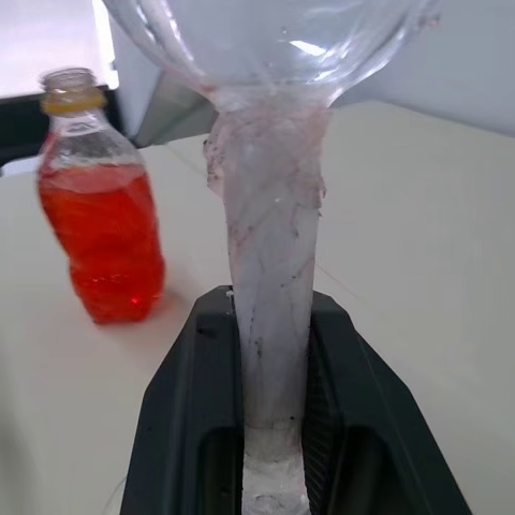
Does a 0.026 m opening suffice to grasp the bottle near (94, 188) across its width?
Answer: no
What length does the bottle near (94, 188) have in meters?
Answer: 0.159 m
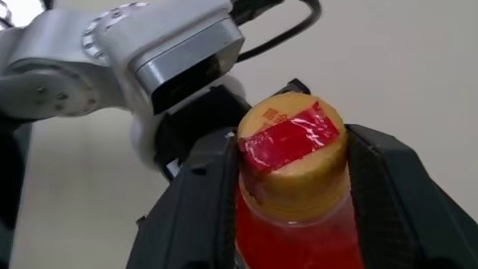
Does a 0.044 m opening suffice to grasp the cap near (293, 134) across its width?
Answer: yes
